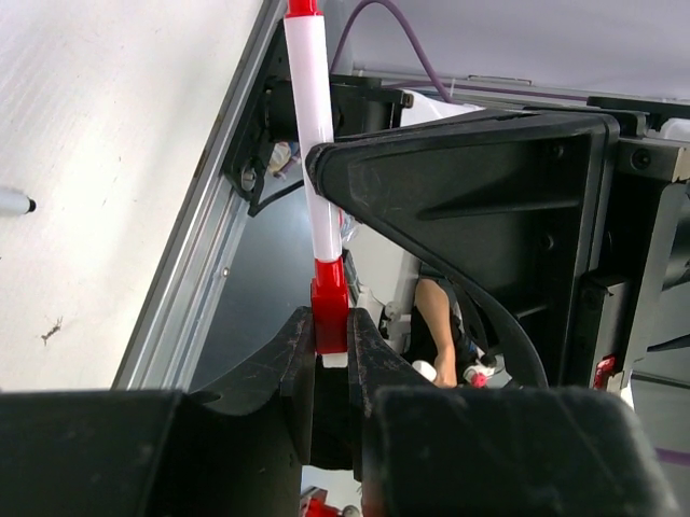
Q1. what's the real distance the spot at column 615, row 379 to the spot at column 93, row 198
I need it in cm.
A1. 28.5cm

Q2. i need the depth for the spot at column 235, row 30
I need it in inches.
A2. 14.7in

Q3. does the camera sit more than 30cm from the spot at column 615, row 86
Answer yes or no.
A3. yes

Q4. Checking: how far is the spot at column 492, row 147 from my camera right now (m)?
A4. 0.124m

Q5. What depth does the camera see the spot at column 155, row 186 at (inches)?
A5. 12.2in

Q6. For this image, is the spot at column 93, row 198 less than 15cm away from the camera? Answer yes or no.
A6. no

